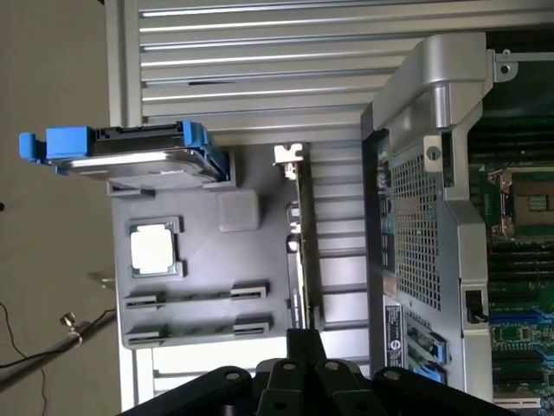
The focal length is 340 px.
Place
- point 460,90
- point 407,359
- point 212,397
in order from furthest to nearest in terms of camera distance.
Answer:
point 407,359 → point 460,90 → point 212,397

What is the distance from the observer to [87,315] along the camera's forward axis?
121.5cm

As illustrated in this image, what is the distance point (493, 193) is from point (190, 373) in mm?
378

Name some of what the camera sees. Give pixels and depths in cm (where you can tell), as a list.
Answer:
- square silver processor chip (156, 250): 35.1 cm
- grey plastic tray (204, 264): 36.3 cm
- open silver computer case (415, 174): 26.4 cm
- metal bracket (303, 234)
- blue caddy (142, 159): 22.4 cm
- ribbed grey table (259, 69): 38.2 cm

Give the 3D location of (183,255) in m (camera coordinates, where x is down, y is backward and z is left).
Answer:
(0.046, -0.363, 0.099)

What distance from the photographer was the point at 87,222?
4.047 feet

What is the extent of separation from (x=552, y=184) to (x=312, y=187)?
25.1 centimetres

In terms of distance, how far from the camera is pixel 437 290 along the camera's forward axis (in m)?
0.23

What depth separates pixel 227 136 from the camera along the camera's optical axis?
1.238 ft

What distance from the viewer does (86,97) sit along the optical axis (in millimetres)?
1264

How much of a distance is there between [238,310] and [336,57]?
298 mm

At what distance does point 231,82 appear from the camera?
0.38 m

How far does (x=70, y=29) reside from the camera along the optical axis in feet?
4.21

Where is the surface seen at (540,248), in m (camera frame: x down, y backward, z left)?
(0.038, -0.352, -0.276)

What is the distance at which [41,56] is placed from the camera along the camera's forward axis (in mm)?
1280

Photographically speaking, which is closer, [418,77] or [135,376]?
[418,77]

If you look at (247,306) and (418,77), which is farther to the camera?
(247,306)

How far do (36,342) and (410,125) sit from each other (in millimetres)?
1460
